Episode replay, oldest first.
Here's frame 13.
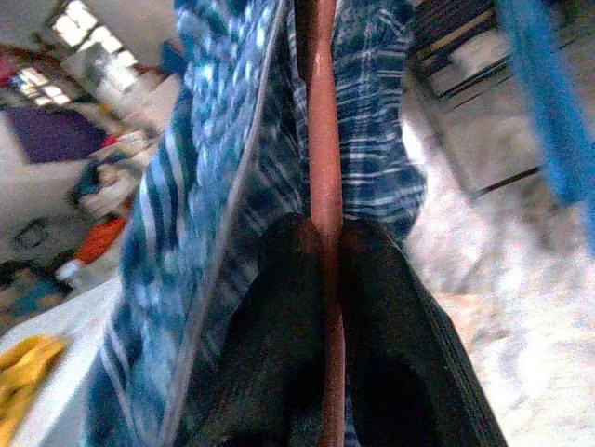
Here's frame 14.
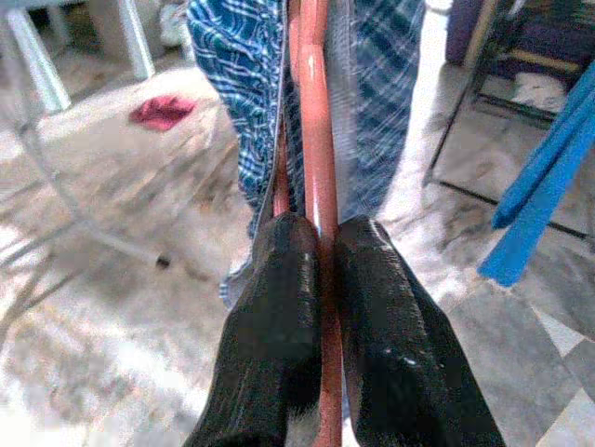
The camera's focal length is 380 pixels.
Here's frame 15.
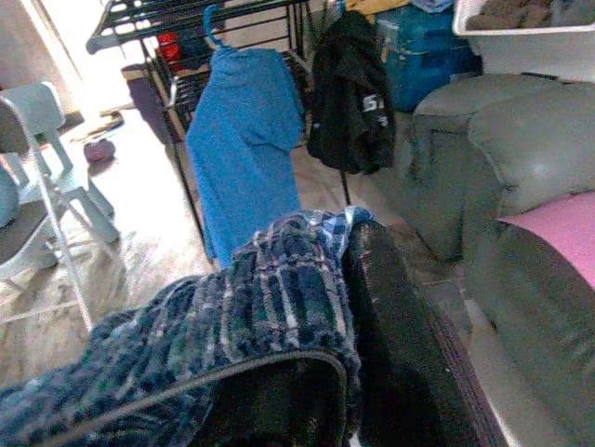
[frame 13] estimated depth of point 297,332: 6.1 cm
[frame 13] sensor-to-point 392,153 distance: 12.8 cm
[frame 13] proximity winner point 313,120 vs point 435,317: point 435,317
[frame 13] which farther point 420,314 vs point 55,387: point 55,387
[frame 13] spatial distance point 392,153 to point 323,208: 4.5 cm
